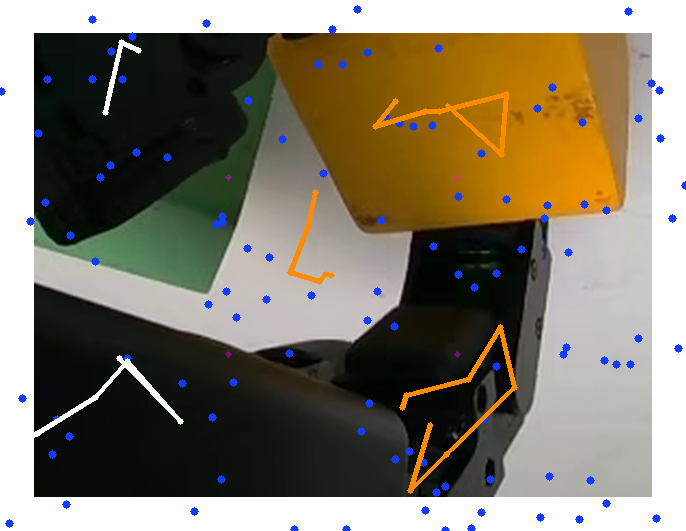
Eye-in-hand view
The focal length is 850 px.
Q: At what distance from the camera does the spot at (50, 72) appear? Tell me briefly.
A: I'd estimate 7.9 centimeters.
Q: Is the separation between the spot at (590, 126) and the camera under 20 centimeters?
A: Yes
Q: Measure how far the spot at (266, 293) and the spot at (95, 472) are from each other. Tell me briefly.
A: About 25.8 centimeters.
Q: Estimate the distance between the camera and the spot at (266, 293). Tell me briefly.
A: It's roughly 32.3 centimeters from the lens.
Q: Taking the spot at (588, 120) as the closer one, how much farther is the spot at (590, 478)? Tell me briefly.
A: Something like 33.6 centimeters.
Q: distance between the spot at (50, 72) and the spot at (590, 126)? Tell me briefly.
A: Looks like 7.5 centimeters.
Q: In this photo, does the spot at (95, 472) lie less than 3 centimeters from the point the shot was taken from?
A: No
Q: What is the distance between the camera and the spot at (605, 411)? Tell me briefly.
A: Close to 37.1 centimeters.
